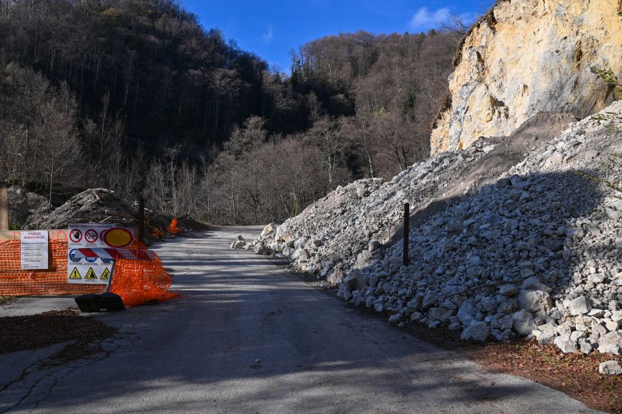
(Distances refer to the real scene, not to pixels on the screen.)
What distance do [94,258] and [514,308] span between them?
6842 millimetres

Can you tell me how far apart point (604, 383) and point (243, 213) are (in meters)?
45.4

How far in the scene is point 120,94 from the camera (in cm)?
6500

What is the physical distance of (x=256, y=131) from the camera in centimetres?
5299

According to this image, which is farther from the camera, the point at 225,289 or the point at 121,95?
the point at 121,95

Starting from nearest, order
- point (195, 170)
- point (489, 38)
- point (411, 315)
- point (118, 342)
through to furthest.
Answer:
point (118, 342), point (411, 315), point (489, 38), point (195, 170)

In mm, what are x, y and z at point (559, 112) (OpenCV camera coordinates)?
(7719, -2942, 13327)

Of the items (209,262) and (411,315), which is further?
(209,262)

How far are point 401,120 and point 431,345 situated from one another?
46.2m

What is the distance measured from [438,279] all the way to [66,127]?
33135 millimetres

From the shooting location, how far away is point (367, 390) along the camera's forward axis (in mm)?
4140

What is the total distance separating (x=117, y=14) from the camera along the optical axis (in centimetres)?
7311

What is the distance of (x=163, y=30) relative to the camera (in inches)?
3105

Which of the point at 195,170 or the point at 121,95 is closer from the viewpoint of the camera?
the point at 195,170

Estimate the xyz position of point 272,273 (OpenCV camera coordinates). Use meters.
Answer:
(-1.08, 1.86, 12.04)

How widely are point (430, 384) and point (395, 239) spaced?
271 inches

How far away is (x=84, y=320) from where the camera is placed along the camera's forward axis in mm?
6535

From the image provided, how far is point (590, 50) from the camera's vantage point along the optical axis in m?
13.3

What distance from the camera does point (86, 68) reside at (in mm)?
61958

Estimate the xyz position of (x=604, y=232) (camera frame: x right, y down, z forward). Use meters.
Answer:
(4.64, 0.40, 6.75)

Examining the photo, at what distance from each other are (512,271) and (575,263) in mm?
872

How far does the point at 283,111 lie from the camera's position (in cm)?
7944

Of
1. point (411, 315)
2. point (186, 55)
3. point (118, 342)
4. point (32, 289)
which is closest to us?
point (118, 342)
